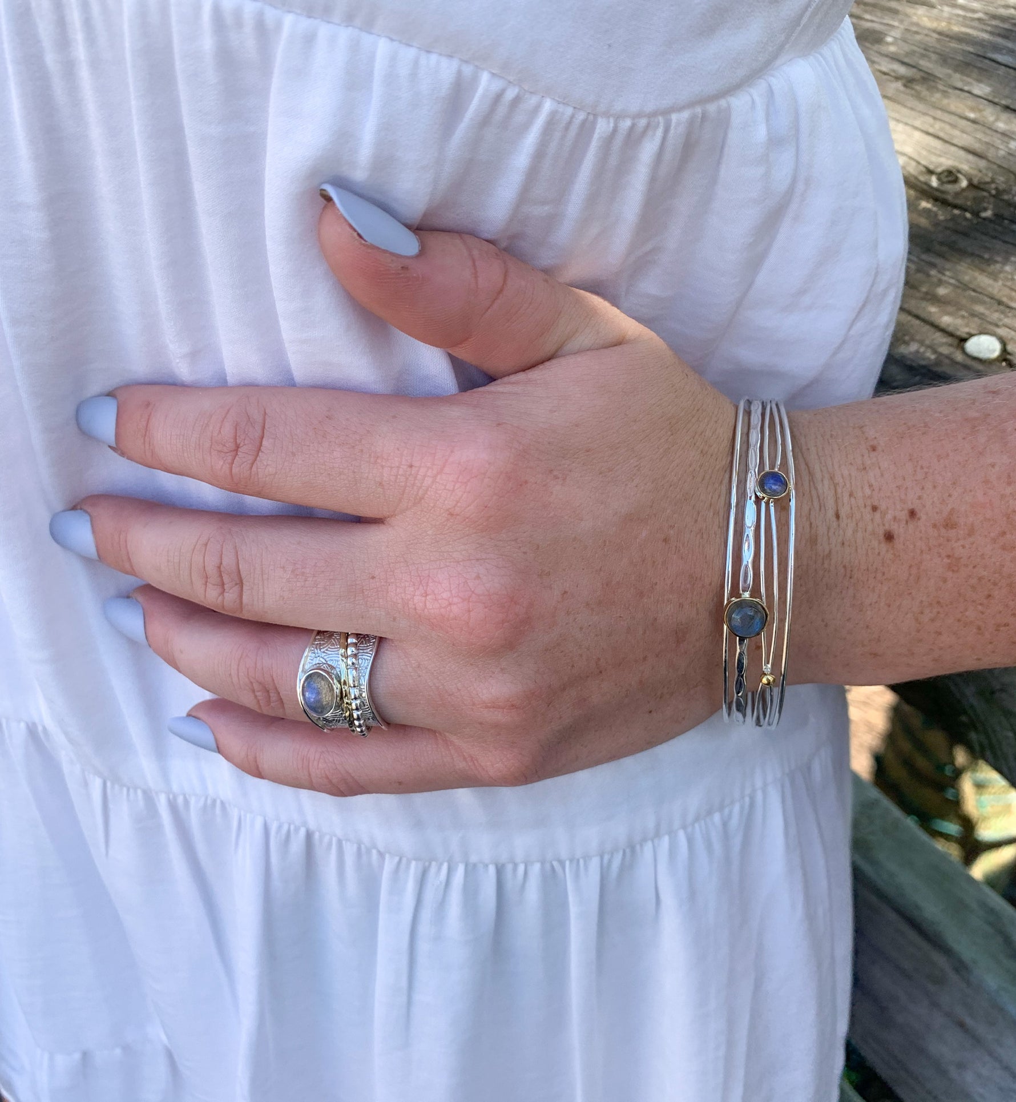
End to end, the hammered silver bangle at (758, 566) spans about 63mm.
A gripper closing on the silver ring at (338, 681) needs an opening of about 14mm.
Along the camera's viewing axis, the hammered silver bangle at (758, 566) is 290mm out.
